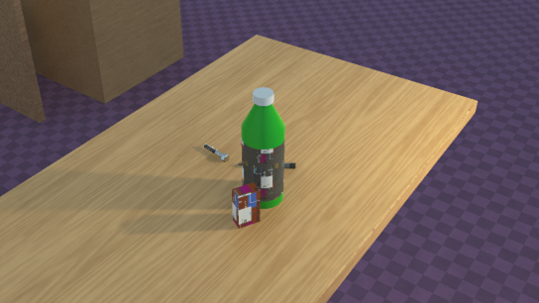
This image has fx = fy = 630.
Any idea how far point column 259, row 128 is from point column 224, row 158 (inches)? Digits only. 7.2
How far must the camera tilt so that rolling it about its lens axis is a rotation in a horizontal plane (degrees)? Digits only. 53
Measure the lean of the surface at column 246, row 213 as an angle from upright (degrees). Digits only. 0
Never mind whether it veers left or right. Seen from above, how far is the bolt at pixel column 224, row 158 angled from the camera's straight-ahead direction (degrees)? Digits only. 48
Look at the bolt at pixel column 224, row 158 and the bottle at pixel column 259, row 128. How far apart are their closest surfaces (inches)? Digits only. 2.8
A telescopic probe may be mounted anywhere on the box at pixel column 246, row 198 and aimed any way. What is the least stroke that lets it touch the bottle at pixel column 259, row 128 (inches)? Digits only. 0.5
